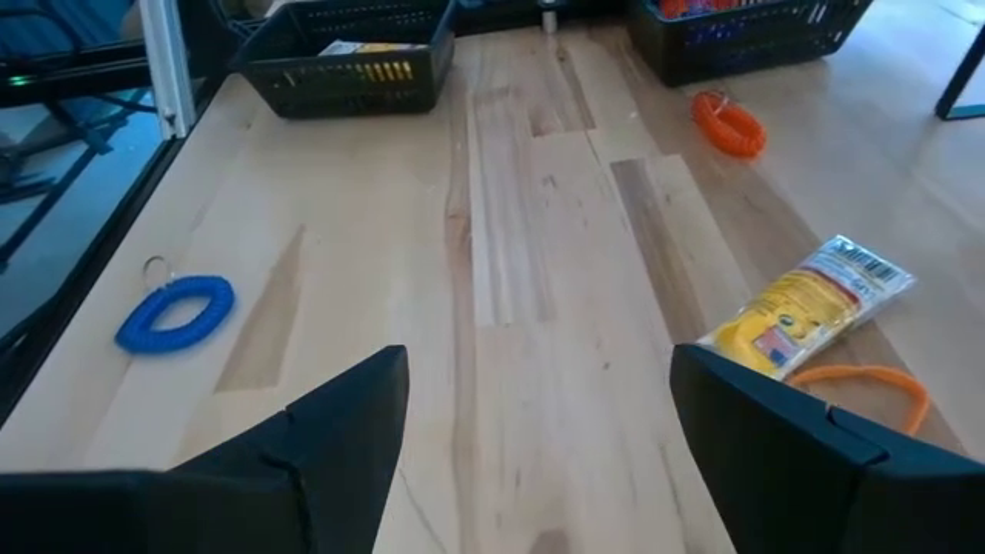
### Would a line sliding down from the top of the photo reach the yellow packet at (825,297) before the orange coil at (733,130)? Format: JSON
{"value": "no"}

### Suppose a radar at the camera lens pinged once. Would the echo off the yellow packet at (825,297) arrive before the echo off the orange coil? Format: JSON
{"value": "yes"}

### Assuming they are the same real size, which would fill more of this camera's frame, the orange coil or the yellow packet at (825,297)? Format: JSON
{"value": "the yellow packet"}

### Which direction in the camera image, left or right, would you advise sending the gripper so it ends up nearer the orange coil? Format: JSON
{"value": "right"}

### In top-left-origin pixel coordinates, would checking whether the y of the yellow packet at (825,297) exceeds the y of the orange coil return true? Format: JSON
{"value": "yes"}

